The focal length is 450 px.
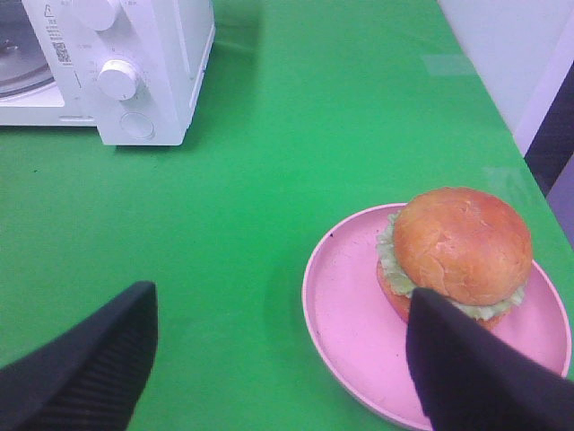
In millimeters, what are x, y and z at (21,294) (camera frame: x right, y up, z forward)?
(-237, -85, 403)

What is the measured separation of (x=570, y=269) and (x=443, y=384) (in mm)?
391

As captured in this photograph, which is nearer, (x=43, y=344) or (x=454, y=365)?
(x=454, y=365)

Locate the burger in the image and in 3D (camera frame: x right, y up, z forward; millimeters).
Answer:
[456, 253], at (119, -39, 318)

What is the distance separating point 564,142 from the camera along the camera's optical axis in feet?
4.21

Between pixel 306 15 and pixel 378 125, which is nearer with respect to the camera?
pixel 378 125

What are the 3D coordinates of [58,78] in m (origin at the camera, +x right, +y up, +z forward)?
(-0.230, 0.121, 0.456)

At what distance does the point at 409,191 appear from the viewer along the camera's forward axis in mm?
487

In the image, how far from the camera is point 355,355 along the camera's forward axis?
35.9 cm

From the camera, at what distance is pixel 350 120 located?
22.53 inches

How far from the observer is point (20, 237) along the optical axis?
448mm

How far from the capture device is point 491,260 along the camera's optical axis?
1.029 ft

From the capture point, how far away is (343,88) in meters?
0.62

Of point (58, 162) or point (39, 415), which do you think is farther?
point (58, 162)

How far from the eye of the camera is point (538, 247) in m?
0.44

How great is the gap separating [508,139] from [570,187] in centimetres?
81.6

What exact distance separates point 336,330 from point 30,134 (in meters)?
0.45

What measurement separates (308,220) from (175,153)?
186mm

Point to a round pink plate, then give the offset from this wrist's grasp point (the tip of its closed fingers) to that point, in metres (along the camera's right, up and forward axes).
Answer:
[346,309], offset (0.051, -0.064, 0.265)
